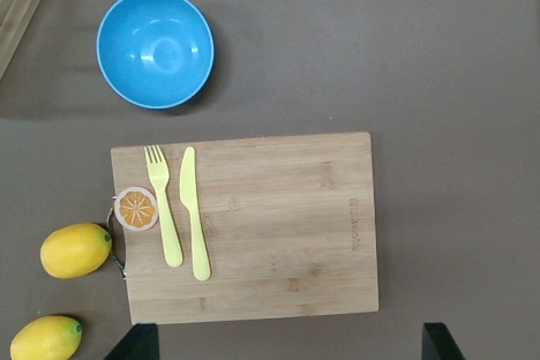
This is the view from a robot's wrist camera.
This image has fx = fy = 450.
will need to grip the orange-slice disc, how wide is it
(in inches) Format: JSON Answer: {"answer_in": 2.2}
Compute the depth of the orange-slice disc in camera coordinates. (in inches) Format: JSON Answer: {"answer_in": 22.3}
How far from the camera would you say the yellow plastic knife is, in inches? Format: JSON Answer: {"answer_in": 22.2}
